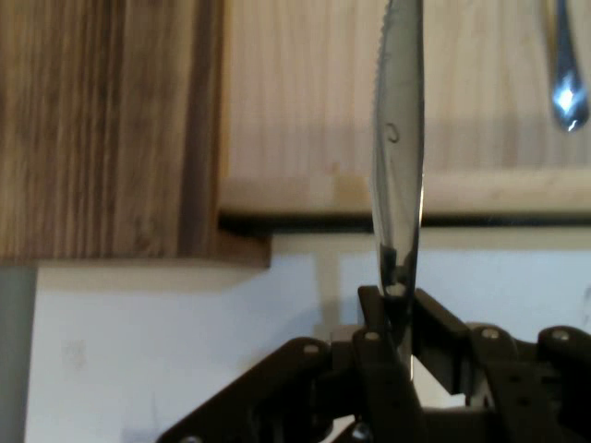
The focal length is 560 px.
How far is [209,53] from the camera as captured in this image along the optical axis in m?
0.284

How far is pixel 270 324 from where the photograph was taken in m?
0.402

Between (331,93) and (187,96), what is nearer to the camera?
(187,96)

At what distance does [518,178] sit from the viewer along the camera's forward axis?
263 millimetres

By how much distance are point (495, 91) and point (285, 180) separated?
0.545 ft

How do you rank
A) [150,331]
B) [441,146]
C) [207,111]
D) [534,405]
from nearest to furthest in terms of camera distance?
[534,405], [207,111], [441,146], [150,331]

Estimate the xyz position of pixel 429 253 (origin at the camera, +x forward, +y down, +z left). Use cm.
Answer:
(38.4, 2.2, -9.2)

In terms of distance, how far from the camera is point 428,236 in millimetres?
386

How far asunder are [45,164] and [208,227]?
0.095 metres

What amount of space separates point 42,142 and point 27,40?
5.9 centimetres

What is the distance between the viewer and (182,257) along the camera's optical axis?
27.4 cm

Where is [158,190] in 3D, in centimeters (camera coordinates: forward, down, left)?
(27.9, -1.5, 6.9)

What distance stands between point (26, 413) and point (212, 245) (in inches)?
10.48

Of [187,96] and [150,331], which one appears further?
[150,331]

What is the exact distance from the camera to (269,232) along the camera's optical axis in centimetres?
33.2

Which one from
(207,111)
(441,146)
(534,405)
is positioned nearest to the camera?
(534,405)

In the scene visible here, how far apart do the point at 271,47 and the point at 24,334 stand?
29.5cm

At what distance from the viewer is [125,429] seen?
0.415m

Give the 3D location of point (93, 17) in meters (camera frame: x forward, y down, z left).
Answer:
(0.297, -0.107, 0.107)

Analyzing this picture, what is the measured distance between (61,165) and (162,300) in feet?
0.526

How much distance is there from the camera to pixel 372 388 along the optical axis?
0.106 metres

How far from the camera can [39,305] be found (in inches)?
17.58

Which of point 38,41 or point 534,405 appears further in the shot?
point 38,41
